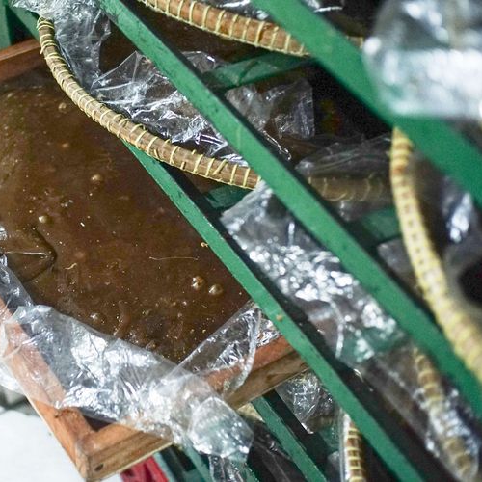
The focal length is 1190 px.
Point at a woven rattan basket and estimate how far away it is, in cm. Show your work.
Position in the image: (176, 150)
Edge pixels: (43, 55), (376, 197)
Span in pixels = √((376 − 43)² + (197 − 55)²) = 362 px
Actual span ≈ 50.0 cm
Depth = focal length × actual span / span in pixels = 1190 × 50.0 / 362 = 164.4 cm
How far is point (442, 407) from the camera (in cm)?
138.5
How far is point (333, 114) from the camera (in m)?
1.805
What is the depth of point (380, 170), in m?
1.493
